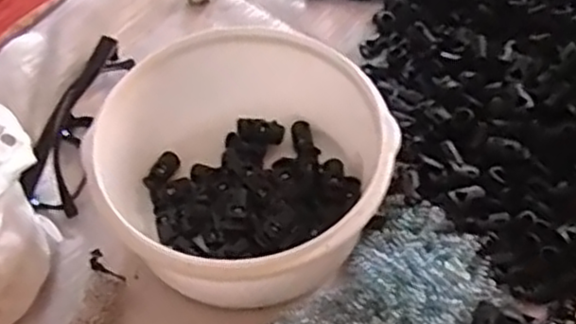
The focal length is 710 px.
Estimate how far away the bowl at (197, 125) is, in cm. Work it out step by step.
Endpoints: (83, 153), (398, 153)
Real size: about 17.9 cm
Apparent size = 398 - 83 = 315 px
Distance = focal length * real size / apparent size = 710 * 17.9 / 315 = 40.3 cm
